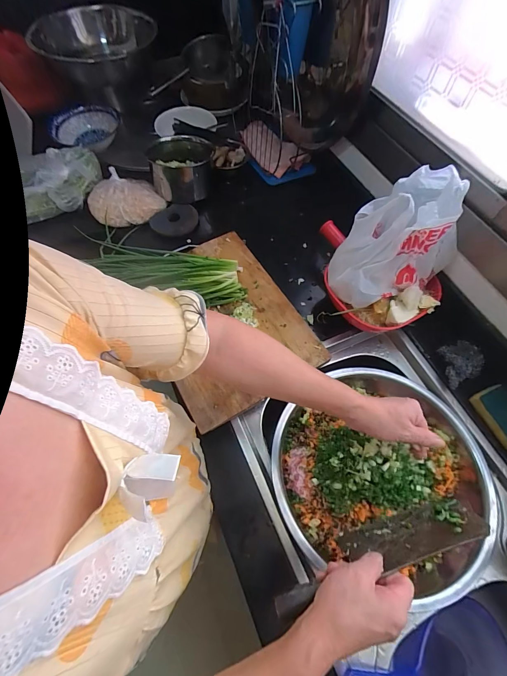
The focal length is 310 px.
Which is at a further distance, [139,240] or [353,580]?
[139,240]

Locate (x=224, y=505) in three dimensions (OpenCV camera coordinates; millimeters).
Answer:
(-48, 282, 530)

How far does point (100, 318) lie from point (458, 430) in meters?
0.631

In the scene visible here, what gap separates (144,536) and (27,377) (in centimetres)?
16.7

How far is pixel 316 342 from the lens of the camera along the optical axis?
2.069ft

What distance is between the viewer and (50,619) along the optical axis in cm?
18.6

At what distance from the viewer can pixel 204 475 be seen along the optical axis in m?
0.460

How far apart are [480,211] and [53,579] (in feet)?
2.305

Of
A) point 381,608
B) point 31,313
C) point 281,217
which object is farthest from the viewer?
point 281,217

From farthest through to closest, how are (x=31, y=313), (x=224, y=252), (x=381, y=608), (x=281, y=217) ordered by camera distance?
1. (x=281, y=217)
2. (x=224, y=252)
3. (x=381, y=608)
4. (x=31, y=313)

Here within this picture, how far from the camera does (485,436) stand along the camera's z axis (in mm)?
567

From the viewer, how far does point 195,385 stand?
1.927 ft

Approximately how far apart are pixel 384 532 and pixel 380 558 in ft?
0.161

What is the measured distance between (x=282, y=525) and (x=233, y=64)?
1.174m

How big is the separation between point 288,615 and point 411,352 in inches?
20.26

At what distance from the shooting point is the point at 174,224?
0.778 metres

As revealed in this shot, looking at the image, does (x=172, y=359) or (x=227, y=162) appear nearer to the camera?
(x=172, y=359)

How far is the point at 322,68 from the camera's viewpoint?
0.830 metres

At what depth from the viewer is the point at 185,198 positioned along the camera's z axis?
93.8 centimetres

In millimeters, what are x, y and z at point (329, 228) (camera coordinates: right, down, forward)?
(163, -237, 676)

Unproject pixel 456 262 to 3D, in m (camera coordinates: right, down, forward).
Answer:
(0.380, -0.141, 0.587)

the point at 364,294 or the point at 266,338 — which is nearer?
the point at 266,338

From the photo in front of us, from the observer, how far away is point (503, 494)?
547mm
